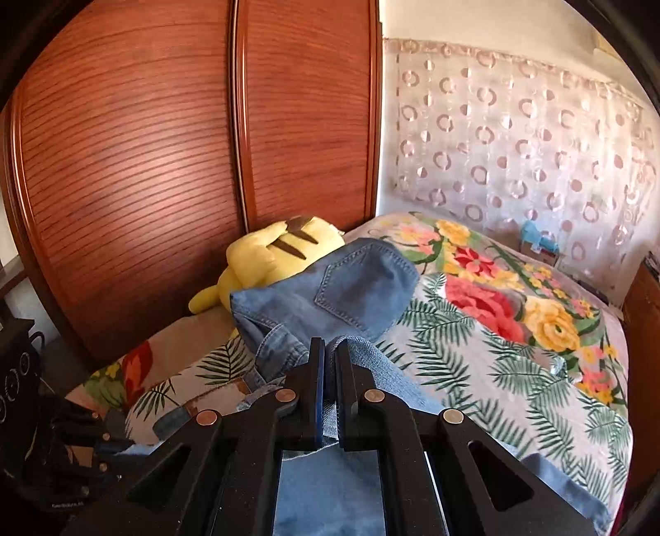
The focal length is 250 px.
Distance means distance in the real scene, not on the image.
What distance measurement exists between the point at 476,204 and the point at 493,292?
3.829 feet

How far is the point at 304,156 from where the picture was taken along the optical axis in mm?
871

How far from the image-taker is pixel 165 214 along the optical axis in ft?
1.929

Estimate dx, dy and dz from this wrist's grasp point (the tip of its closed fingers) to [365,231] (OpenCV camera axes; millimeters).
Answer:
(178, -304, 1041)

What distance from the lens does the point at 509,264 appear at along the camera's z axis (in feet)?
3.418

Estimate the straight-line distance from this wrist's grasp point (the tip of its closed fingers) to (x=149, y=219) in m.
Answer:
0.666

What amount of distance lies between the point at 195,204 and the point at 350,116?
73.6cm

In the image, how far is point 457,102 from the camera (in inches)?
54.37

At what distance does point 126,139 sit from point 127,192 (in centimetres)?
13.4

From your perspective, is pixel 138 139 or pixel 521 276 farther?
pixel 521 276

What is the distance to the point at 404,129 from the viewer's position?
69.87 inches

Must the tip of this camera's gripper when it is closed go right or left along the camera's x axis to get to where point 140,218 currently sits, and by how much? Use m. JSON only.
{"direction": "left", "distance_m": 0.476}

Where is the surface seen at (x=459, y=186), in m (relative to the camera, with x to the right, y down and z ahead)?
(1.026, -0.793, 1.735)

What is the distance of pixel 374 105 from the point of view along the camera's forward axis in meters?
0.991

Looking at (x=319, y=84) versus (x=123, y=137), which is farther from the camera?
(x=319, y=84)

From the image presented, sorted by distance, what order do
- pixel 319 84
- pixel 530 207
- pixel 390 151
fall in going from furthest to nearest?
pixel 390 151
pixel 530 207
pixel 319 84

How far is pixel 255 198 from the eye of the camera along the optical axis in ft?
2.633

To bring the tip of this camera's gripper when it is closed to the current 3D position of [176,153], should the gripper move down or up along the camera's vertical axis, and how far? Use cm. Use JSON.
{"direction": "up", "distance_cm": 38.7}

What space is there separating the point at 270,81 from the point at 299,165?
0.334 m

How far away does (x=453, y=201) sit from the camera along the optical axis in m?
1.831

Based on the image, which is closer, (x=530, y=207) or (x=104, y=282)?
(x=104, y=282)

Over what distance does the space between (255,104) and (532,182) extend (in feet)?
5.927

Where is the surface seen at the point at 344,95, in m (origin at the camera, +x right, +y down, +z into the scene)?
(0.076, -0.781, 0.852)

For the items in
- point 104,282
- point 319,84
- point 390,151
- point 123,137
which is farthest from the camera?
point 390,151

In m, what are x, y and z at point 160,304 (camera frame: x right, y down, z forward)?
(-0.495, 0.043, 0.680)

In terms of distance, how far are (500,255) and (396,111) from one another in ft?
4.747

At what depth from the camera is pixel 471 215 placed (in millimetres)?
1776
